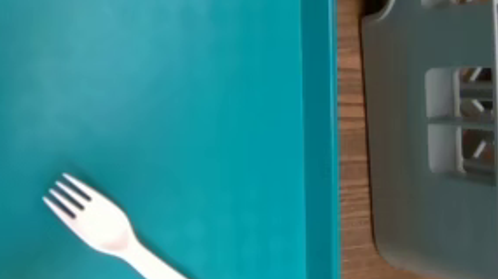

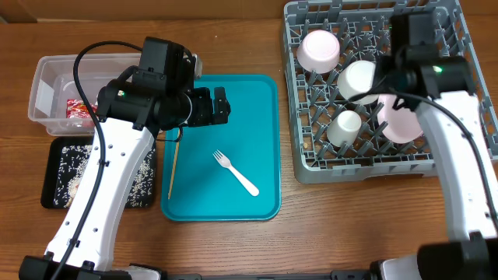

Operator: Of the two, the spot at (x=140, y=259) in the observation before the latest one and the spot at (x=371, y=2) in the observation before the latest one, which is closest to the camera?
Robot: The spot at (x=140, y=259) in the observation before the latest one
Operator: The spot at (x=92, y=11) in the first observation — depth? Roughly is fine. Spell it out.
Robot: Thirty centimetres
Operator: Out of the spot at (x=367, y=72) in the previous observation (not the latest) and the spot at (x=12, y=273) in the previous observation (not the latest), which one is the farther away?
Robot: The spot at (x=367, y=72) in the previous observation (not the latest)
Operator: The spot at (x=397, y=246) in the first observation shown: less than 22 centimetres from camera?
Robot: No
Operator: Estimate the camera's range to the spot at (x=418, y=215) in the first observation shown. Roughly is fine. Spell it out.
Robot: Thirty-six centimetres
